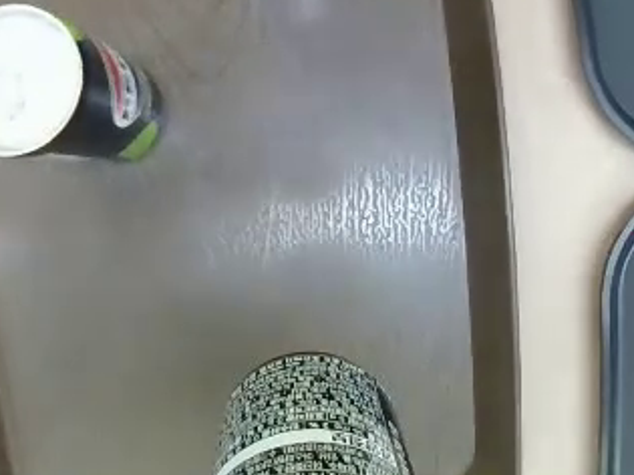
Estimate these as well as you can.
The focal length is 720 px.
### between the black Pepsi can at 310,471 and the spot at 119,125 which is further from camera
The spot at 119,125

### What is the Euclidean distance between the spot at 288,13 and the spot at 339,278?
Around 13.1 centimeters

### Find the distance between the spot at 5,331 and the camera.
Around 35.4 centimeters

